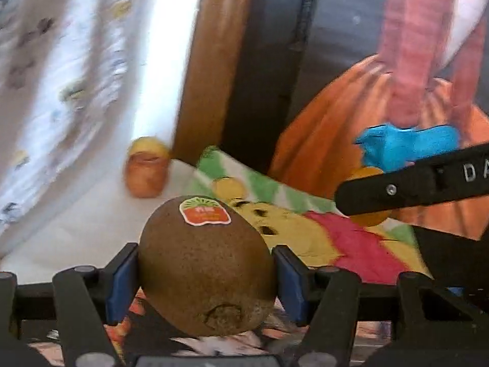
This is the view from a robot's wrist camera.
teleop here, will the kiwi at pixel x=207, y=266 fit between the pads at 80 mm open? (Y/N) Y
